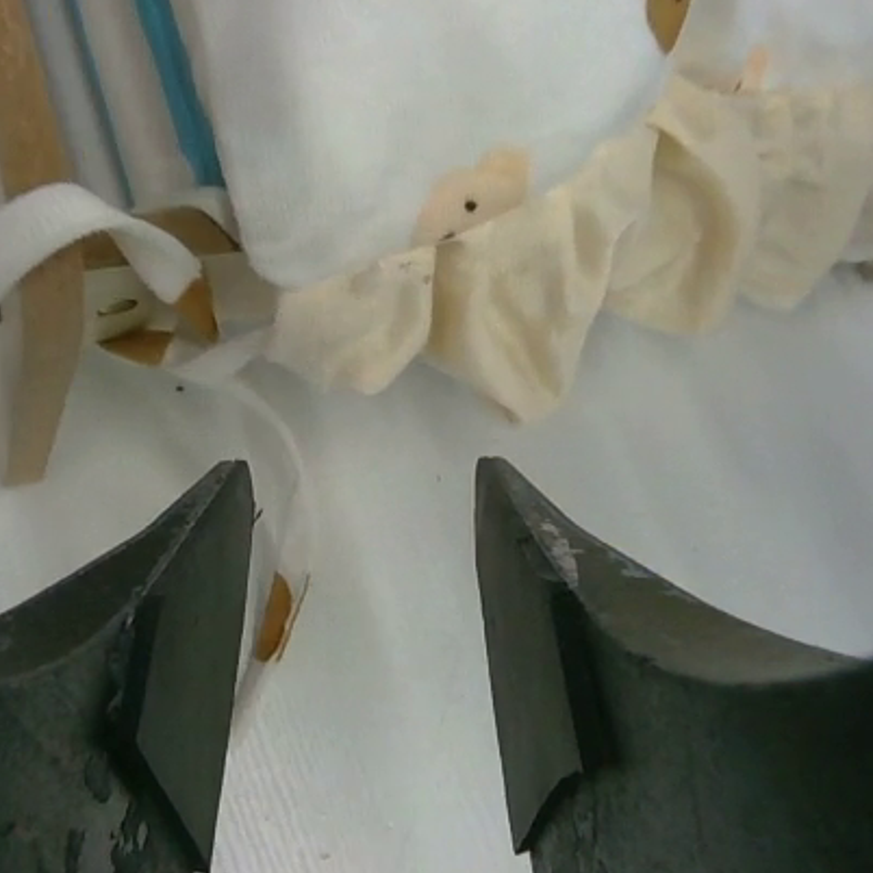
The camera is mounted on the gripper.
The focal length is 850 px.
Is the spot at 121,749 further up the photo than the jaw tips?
no
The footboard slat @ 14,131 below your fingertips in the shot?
no
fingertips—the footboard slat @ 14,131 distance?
8.8cm
